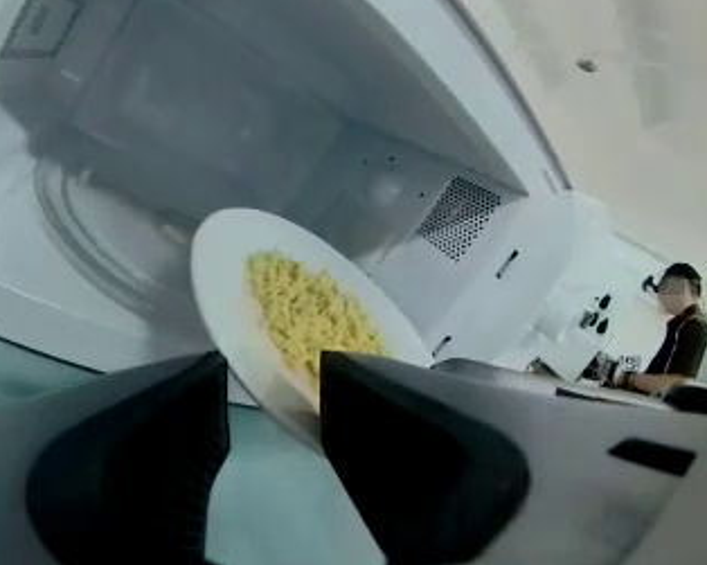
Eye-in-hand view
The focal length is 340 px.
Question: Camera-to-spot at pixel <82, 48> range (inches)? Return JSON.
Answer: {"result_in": 7.5}

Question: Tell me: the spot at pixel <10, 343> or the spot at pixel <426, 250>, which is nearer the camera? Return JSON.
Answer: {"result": "spot at pixel <10, 343>"}

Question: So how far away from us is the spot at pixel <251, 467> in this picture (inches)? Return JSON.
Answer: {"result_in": 7.6}

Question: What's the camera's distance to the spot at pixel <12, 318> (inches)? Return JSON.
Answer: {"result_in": 4.4}

